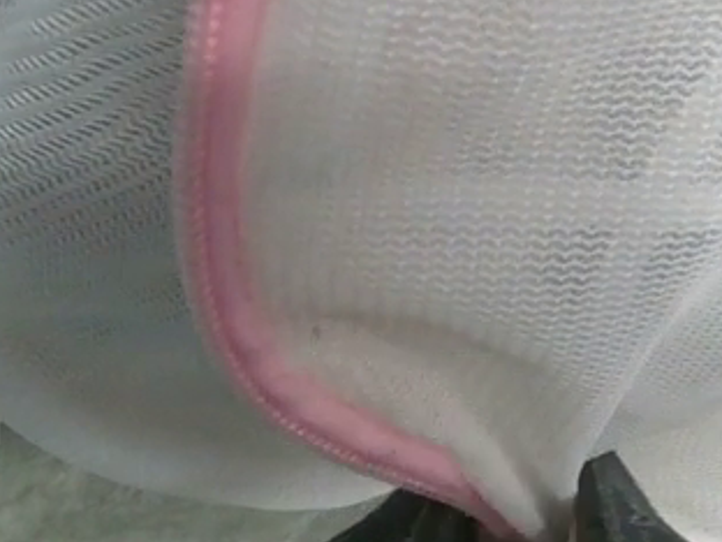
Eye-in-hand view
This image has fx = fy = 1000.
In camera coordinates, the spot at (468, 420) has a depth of 10.9 centimetres.
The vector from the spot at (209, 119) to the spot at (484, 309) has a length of 3.1 centimetres.
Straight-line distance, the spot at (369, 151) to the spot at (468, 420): 3.3 centimetres.
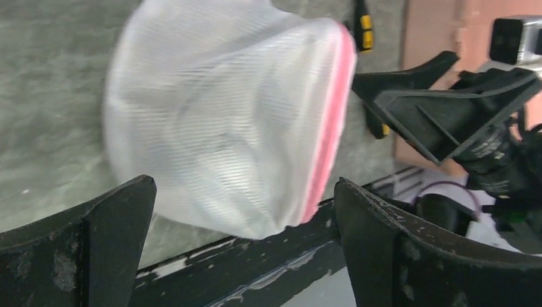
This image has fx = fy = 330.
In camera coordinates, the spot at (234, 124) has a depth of 21.1 centimetres.
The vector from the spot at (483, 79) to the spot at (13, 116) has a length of 37.2 centimetres.
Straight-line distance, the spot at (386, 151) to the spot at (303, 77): 46.3 centimetres.
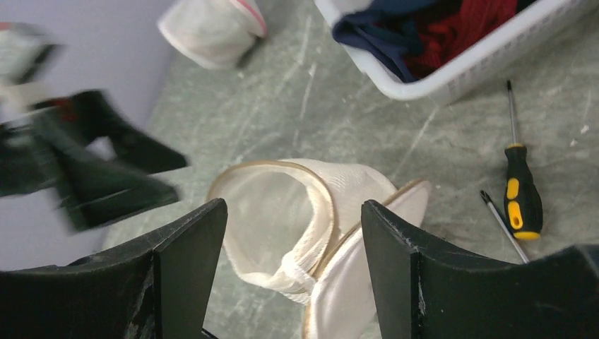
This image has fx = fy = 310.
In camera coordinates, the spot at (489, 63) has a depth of 28.6 centimetres.
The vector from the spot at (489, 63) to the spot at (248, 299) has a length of 39.7 centimetres.
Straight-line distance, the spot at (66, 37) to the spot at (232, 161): 49.0 centimetres.
